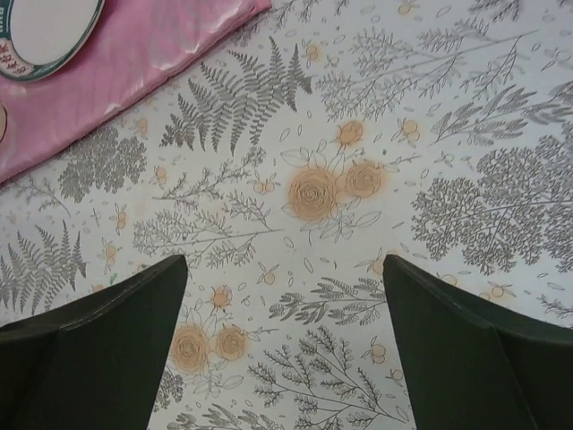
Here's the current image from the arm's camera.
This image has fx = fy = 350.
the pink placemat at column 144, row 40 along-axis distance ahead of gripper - 0.273 m
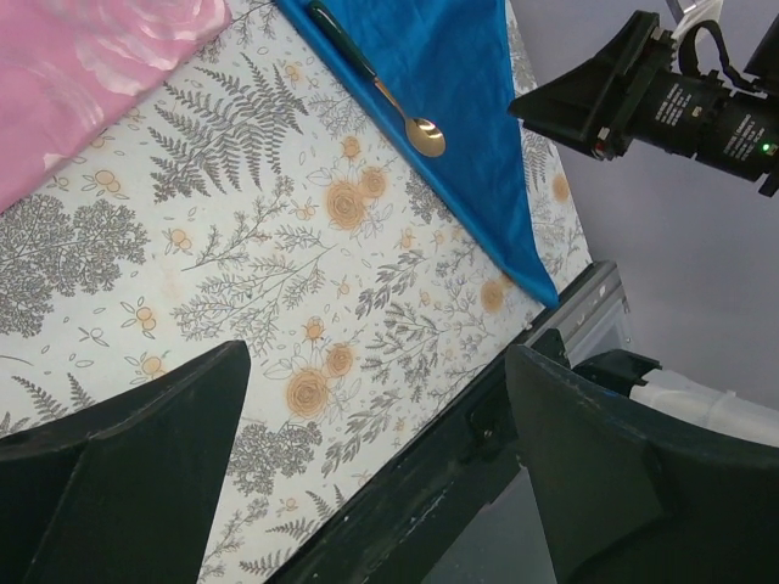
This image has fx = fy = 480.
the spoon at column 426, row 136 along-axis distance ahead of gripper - 0.357 m
